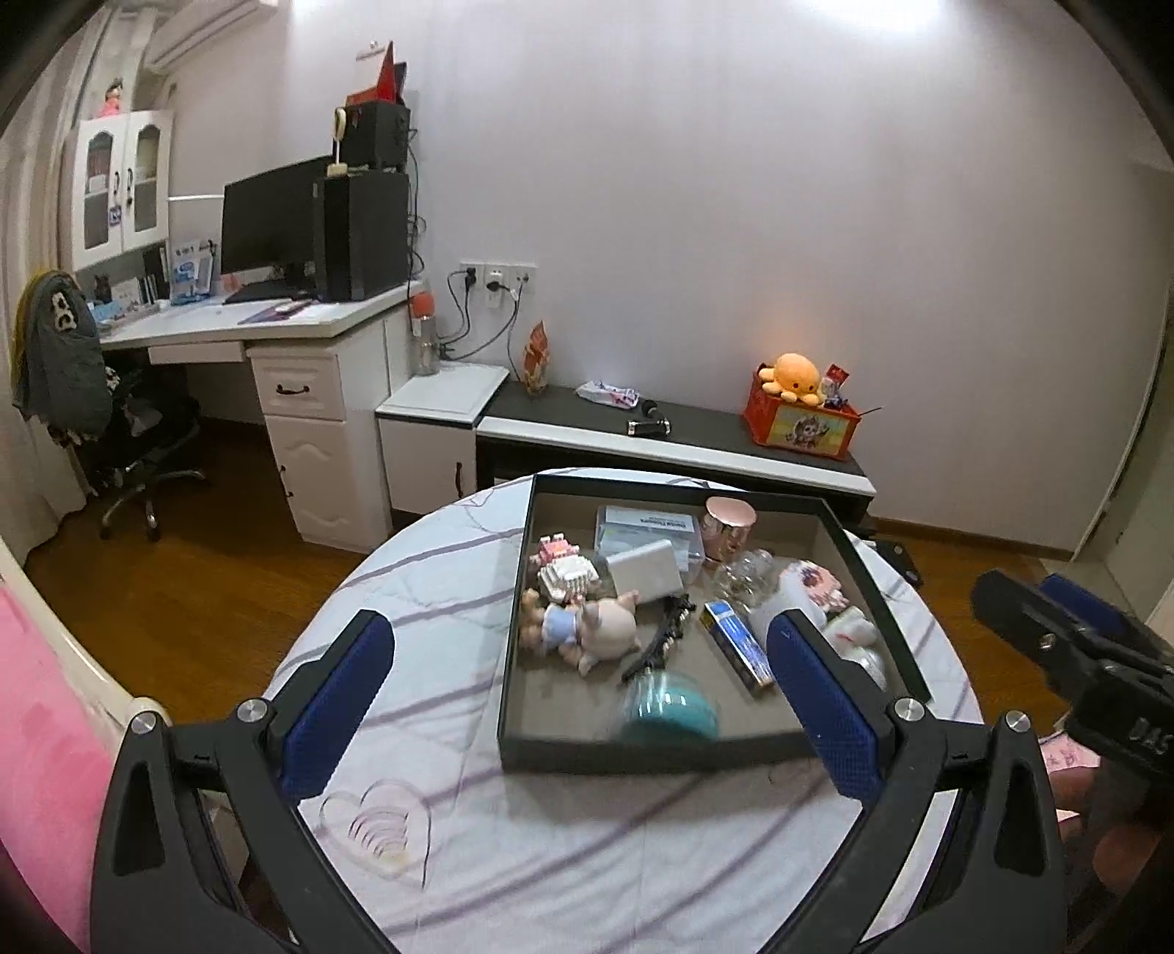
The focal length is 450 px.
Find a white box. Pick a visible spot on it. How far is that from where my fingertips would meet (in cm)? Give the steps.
Where the fingertips would meet: pixel (575, 601), depth ≈ 13.1 cm
White box: pixel (645, 571), depth ≈ 32.4 cm
Forward = object depth − fingertip depth = 32.4 − 13.1 = 19.3 cm
Right of the fingertips ≈ 5.1 cm
Down from the fingertips ≈ 2.9 cm
Distance = √(forward² + right² + down²) = √(19.3² + 5.1² + 2.9²) = 20.2 cm
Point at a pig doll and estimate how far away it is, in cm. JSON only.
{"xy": [588, 624], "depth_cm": 28.0}
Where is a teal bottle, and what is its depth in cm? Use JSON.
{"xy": [672, 709], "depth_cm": 21.6}
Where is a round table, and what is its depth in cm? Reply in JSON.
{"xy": [588, 867], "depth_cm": 17.6}
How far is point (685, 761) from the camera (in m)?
0.209
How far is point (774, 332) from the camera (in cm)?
129.4
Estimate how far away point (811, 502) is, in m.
0.393
